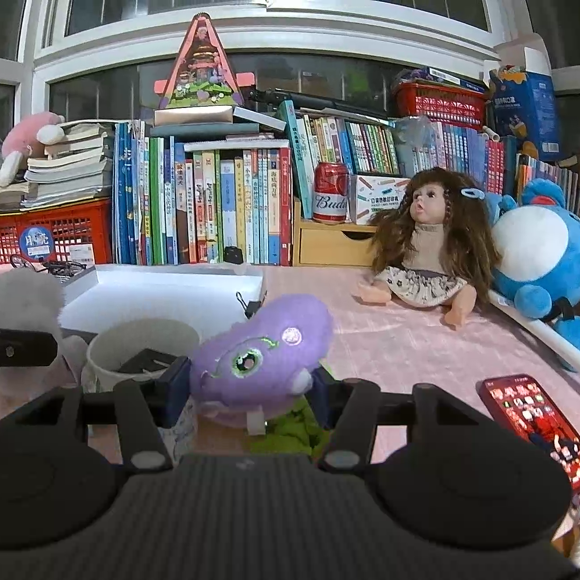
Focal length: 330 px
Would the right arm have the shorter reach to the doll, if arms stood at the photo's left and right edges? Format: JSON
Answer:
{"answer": "yes"}
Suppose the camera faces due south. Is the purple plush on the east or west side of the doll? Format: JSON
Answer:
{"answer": "east"}
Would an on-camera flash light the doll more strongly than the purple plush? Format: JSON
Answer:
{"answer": "no"}
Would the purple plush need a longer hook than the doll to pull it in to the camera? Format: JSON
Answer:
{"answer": "no"}
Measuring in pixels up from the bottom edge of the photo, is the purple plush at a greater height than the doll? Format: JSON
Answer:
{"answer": "no"}
